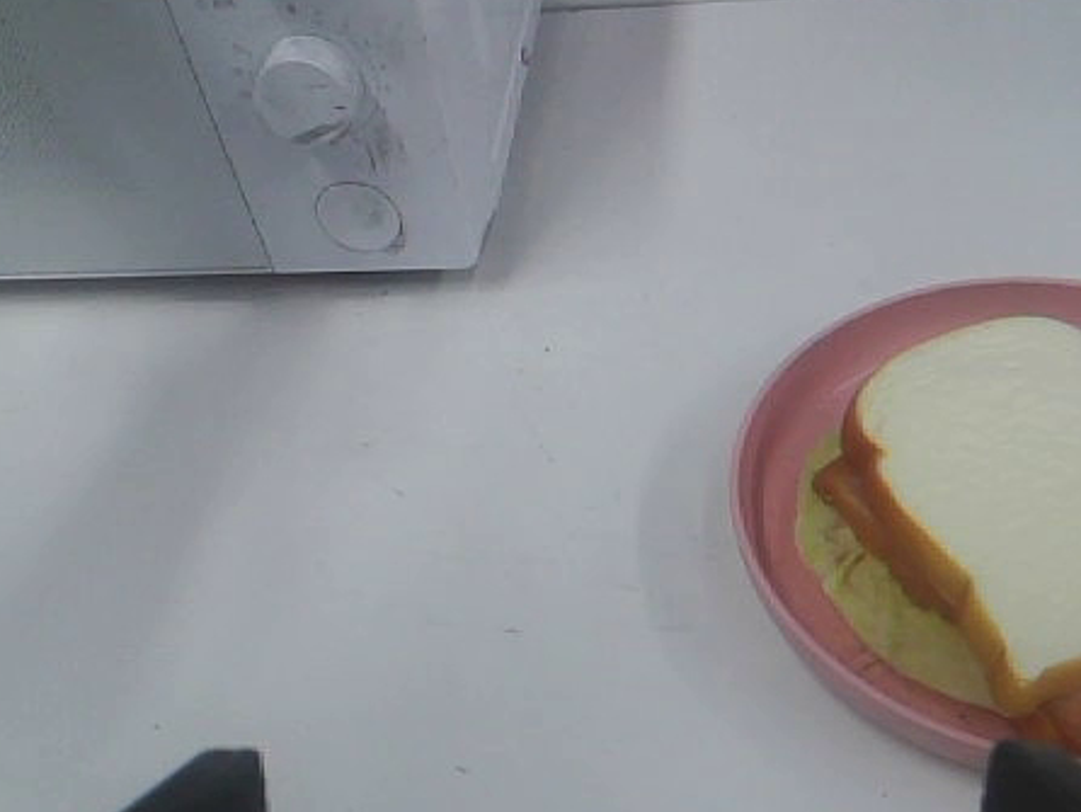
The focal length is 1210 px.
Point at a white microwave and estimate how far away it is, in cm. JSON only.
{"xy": [47, 129], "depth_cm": 48.7}
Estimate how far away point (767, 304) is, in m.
0.52
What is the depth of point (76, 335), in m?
0.55
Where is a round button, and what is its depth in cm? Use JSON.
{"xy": [359, 214], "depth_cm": 50.9}
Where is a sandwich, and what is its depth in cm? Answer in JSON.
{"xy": [1026, 527], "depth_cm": 37.0}
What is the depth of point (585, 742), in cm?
39.5
